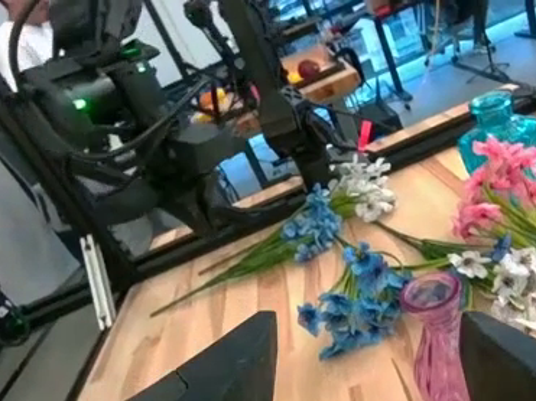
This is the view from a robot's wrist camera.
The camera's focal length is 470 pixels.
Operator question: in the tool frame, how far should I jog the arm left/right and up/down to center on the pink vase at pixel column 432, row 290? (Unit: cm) 4.9 centimetres right; 6.7 centimetres down
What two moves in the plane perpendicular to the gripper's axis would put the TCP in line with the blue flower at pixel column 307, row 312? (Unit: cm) 3.6 centimetres left; 14.0 centimetres down
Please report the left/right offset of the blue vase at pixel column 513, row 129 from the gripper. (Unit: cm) 17.2 centimetres right
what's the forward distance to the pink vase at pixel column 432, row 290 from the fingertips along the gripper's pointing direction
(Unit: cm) 16.7 centimetres
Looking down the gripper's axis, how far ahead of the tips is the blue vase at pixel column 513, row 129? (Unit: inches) 15.7 inches
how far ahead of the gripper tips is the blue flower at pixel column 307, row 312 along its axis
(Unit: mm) 280 millimetres
